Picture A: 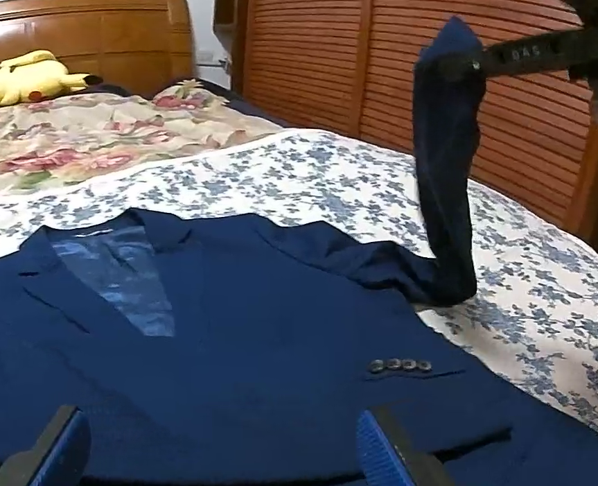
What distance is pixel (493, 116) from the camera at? 84.1cm
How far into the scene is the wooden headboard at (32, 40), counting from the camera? 130.5cm
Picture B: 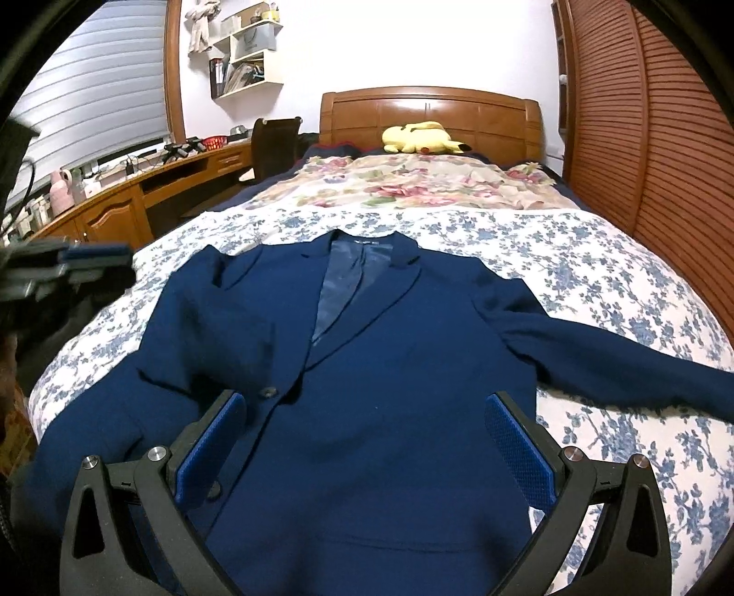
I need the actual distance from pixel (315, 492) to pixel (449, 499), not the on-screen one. 8.5cm
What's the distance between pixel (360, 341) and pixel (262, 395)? 10.5cm
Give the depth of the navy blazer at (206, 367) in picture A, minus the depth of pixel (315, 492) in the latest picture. 14.1cm
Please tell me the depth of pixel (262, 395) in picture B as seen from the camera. 20.9cm
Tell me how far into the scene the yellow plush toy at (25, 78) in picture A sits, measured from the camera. 121.4cm
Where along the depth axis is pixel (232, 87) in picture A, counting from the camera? 163.2cm
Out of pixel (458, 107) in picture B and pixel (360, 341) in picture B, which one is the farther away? pixel (458, 107) in picture B
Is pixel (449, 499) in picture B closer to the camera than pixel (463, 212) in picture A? yes
